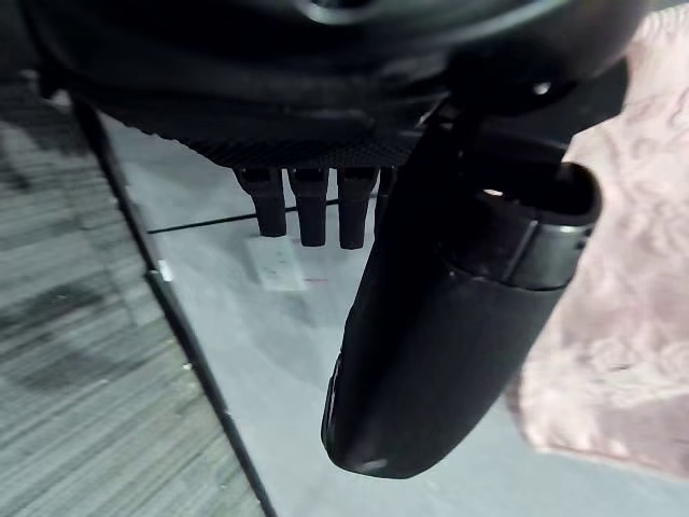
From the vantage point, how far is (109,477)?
59.9 centimetres

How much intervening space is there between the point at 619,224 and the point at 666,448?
16.9cm

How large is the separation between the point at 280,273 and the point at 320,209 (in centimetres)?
38.6

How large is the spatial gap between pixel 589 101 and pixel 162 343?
0.797 meters

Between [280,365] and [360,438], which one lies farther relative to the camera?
[280,365]

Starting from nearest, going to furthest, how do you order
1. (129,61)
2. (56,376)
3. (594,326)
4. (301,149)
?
(129,61)
(301,149)
(594,326)
(56,376)

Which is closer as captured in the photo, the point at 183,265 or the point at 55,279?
the point at 55,279

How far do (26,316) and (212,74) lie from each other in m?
0.702

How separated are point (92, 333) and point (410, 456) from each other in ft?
2.350

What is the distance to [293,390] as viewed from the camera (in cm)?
66.1

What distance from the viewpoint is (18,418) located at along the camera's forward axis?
1.647ft

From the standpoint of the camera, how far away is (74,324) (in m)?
0.569

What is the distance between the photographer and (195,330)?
74.7 centimetres

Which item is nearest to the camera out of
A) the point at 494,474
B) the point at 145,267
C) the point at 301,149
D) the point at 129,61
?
the point at 129,61

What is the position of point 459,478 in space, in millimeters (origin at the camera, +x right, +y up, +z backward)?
(147, -307, -482)

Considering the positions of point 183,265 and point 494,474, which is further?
point 183,265

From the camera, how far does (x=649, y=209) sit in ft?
0.644

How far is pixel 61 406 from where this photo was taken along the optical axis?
0.549m

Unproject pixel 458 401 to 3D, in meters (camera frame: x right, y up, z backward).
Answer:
(0.018, -0.025, -0.061)

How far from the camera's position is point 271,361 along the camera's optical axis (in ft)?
2.175

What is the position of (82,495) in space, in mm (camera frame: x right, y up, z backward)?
(-485, -396, -563)

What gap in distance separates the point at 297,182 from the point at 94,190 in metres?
0.664

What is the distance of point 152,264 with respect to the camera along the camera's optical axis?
677mm
